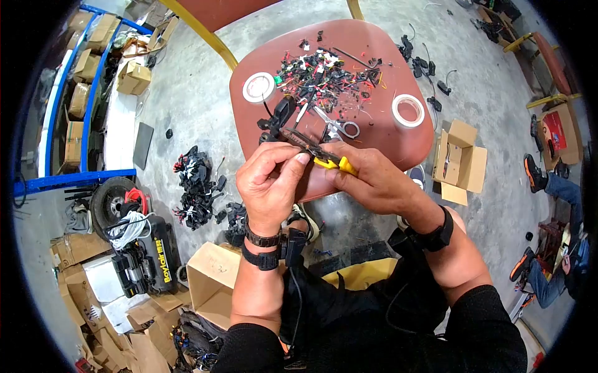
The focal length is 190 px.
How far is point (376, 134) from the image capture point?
0.309 metres

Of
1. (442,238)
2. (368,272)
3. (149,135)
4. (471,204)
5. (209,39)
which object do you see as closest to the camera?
(442,238)

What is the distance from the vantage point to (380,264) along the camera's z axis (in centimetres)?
51.9

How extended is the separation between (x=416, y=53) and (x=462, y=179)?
2.059 feet

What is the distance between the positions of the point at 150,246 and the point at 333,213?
3.368 feet

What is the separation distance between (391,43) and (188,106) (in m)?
1.090

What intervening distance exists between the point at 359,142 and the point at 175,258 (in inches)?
51.90

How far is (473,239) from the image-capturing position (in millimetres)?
652

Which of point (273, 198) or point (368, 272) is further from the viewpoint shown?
point (368, 272)

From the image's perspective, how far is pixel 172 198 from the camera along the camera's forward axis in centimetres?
101.8

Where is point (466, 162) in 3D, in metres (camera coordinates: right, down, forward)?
(0.697, -0.118, 0.593)

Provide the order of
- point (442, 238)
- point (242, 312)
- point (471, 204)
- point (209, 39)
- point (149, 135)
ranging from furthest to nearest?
point (149, 135) → point (471, 204) → point (209, 39) → point (242, 312) → point (442, 238)

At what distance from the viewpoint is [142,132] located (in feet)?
3.402

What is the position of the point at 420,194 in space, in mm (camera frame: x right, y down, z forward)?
(152, 6, 217)

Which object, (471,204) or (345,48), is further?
(471,204)

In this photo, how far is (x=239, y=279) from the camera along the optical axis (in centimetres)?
29.4

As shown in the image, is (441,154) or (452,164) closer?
(441,154)

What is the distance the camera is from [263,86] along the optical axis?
33.5 centimetres

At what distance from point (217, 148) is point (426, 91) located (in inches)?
41.89

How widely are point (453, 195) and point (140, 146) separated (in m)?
1.937

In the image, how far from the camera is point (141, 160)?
1059 millimetres

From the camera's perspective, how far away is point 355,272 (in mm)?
548

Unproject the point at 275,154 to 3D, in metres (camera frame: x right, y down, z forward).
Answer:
(-0.033, -0.041, 0.219)
